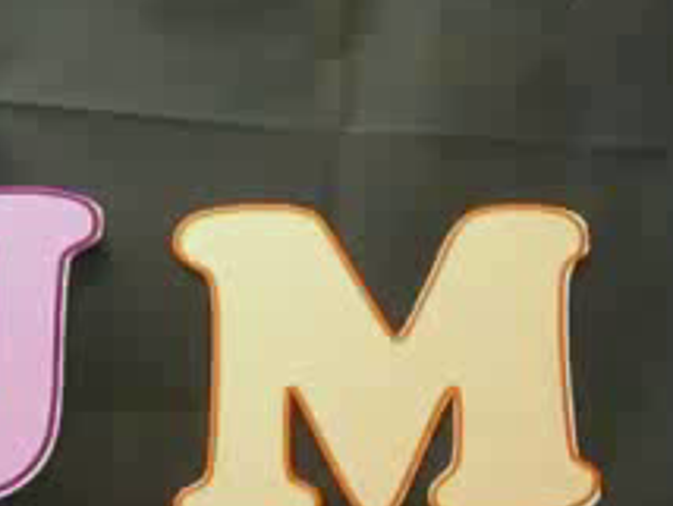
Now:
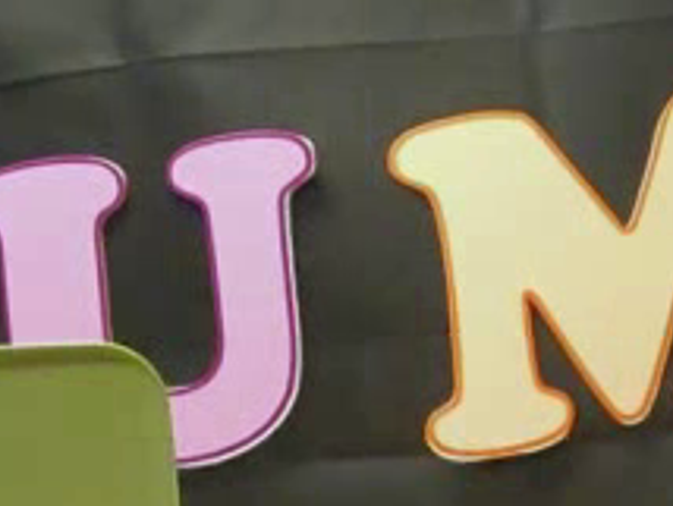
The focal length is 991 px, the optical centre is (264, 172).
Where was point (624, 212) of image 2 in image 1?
[398, 320]
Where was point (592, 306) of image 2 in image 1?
[352, 406]
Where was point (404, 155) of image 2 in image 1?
[190, 235]
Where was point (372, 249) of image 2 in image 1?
[143, 322]
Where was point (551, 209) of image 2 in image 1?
[328, 307]
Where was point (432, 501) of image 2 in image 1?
out of view
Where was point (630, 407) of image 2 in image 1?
out of view
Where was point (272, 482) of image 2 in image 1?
out of view
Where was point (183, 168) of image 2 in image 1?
out of view
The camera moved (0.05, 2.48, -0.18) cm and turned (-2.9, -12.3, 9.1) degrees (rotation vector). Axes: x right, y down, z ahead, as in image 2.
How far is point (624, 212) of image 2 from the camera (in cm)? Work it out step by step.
Same point in image 1: (398, 320)
Lens distortion: too large to triangulate
Estimated depth ≈ 67.9 cm
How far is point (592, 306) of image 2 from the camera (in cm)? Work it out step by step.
Same point in image 1: (352, 406)
Lens distortion: too large to triangulate
Estimated depth ≈ 67.0 cm
